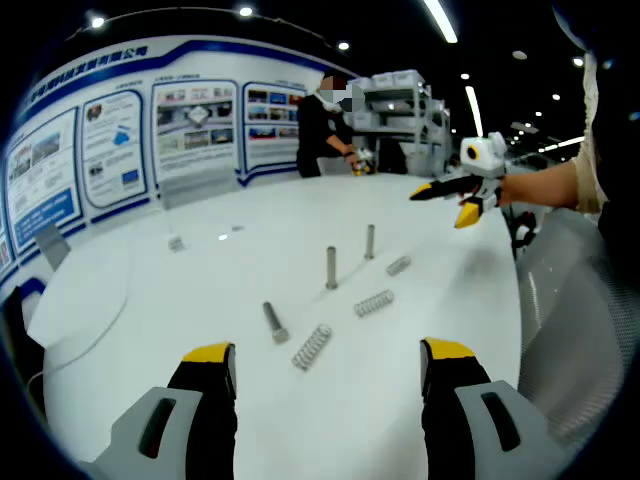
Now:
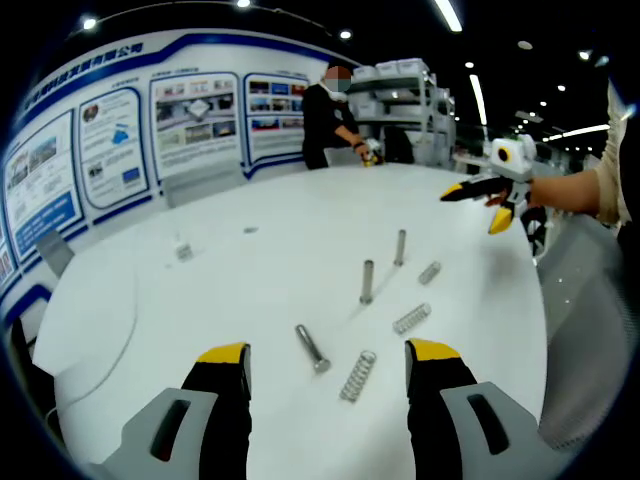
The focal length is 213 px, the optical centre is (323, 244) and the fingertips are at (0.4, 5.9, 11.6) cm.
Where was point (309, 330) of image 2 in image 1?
[274, 307]
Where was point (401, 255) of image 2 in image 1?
[371, 249]
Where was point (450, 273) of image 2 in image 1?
[420, 266]
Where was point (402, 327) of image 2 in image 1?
[363, 310]
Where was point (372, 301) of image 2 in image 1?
[338, 287]
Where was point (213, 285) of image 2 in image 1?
[198, 272]
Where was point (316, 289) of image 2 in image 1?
[288, 276]
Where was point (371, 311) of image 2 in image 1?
[335, 295]
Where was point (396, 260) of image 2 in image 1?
[367, 254]
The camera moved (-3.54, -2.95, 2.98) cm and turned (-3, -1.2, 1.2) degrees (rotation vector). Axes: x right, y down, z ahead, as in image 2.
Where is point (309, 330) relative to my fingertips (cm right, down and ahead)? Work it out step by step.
In image 1: (274, 307)
Lens distortion: small
Corrected for the turn = (274, 307) rotated by (3, 1.2, -1.2) degrees = (281, 296)
Parallax in y = 296 − 330 = -34 px
Pixels from centre = 296 − 244 = 52 px
Depth = (focal length × move down − pixels from centre × move ahead) ÷ parallax = (213 × (-2.95) − 52 × 2.98) ÷ (-34) = (-628.35 − 154.96) ÷ (-34) = -783.31 ÷ (-34) = 23.0 cm
Right of the camera ≈ -1.6 cm
Down from the camera ≈ 9.8 cm
Offset = (right, down, depth) − fingertips = (-1.6, 9.8, 23.0) − (0.4, 5.9, 11.6) = (-2.0, 3.9, 11.4) cm
If I closed now, would that point be between the fingertips? no
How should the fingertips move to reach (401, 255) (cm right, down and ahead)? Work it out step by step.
In image 1: (371, 249)
Lens distortion: too large to triangulate
Estimated depth ≈ 31.5 cm
Right of the camera ≈ 12.1 cm
Down from the camera ≈ 1.7 cm
Offset = (right, down, depth) − fingertips = (12.1, 1.7, 31.5) − (0.4, 5.9, 11.6) = (11.7, -4.2, 19.9) cm
If I closed now, would that point be between the fingertips? no
